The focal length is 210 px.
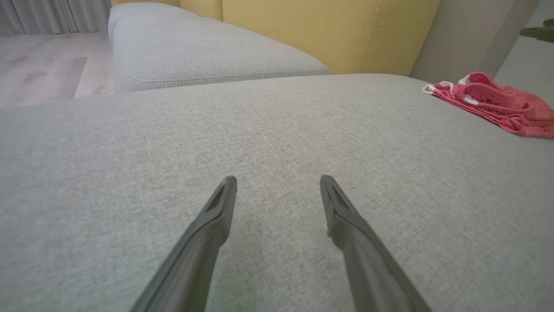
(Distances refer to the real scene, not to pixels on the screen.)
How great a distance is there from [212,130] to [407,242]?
154mm

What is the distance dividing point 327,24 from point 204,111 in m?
0.653

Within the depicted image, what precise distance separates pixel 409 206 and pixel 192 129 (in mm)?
167

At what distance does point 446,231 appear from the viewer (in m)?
0.123

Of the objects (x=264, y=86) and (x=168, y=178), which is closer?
(x=168, y=178)

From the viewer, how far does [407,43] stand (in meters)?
0.647

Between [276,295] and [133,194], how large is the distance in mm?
92

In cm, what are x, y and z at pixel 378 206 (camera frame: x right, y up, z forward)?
(6.2, -2.5, 12.9)

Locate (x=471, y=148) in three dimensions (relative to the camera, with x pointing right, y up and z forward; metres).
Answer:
(0.191, 0.017, 0.203)

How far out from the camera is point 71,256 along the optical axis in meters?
0.087

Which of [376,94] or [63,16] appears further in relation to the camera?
[63,16]

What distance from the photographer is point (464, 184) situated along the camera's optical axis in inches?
6.20

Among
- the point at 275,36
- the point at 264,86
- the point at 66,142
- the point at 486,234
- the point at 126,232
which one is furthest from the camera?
the point at 275,36

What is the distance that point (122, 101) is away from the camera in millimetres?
212

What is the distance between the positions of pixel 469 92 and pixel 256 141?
0.356 metres

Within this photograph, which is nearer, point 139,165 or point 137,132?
point 139,165

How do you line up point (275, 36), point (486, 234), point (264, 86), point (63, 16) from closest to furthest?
point (486, 234) → point (264, 86) → point (275, 36) → point (63, 16)

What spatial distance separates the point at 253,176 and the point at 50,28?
11.918 feet

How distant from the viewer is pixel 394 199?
0.444ft

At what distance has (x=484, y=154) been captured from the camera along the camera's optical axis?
0.658 ft

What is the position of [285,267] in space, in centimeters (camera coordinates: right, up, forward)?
(0.3, -4.6, 9.5)

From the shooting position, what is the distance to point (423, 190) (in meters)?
0.145

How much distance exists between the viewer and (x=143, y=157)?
0.456 ft
